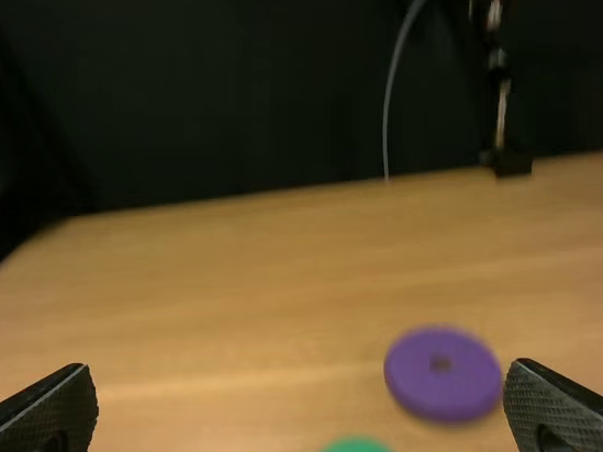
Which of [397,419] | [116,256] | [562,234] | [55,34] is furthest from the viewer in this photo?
[55,34]

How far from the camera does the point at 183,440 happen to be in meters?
0.281

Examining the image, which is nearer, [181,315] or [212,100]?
[181,315]

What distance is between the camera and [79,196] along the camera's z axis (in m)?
0.726

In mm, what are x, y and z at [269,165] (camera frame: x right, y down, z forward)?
(-53, -101, 712)

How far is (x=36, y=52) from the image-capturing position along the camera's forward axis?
62.1 cm

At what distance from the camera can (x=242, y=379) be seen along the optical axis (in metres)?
0.324

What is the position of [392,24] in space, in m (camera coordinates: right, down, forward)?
(0.131, -0.291, 0.623)

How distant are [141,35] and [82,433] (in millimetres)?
656

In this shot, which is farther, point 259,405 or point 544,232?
point 544,232

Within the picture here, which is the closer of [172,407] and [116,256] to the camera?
[172,407]

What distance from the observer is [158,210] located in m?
0.630

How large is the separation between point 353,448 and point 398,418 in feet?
0.162

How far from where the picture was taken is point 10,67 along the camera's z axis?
0.627 meters

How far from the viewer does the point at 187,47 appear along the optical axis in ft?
2.059

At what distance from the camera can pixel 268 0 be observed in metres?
0.607

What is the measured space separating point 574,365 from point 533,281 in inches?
3.92

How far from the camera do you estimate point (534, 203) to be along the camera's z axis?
509mm

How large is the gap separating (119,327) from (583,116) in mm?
758

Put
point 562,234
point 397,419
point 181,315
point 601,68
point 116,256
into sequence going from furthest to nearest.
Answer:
point 601,68, point 116,256, point 562,234, point 181,315, point 397,419

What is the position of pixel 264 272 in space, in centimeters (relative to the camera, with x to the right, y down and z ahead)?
(-3.9, 4.9, 44.9)

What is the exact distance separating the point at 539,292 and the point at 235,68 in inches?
19.81

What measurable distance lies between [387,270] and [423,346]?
0.127 meters
